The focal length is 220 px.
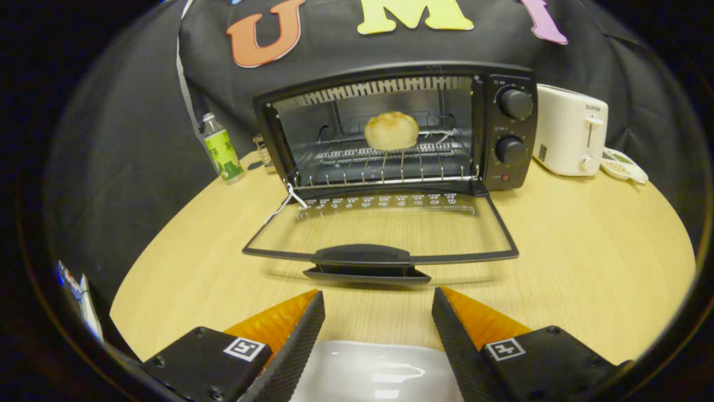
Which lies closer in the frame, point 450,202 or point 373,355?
point 373,355

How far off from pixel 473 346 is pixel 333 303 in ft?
0.47

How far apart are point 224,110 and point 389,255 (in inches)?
32.49

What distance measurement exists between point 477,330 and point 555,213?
250 mm

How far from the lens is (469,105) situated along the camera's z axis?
0.20m

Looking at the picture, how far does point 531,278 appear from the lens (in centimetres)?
15.1

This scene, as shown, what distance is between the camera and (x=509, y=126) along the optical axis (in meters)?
0.19

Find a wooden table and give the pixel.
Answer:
(590, 258)

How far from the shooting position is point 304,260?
6.86 inches

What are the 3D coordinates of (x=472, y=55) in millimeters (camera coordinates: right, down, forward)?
(309, -479, 432)

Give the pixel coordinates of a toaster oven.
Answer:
(394, 134)

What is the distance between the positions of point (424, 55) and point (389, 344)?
697mm

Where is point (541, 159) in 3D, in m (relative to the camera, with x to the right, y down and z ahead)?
(0.320, -0.087, 0.286)

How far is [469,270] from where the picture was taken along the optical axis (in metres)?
0.18

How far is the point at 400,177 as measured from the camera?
275 millimetres

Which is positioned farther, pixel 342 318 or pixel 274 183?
pixel 274 183

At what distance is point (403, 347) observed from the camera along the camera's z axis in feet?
0.40

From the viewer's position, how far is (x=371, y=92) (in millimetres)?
220

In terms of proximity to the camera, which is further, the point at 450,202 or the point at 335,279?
the point at 450,202
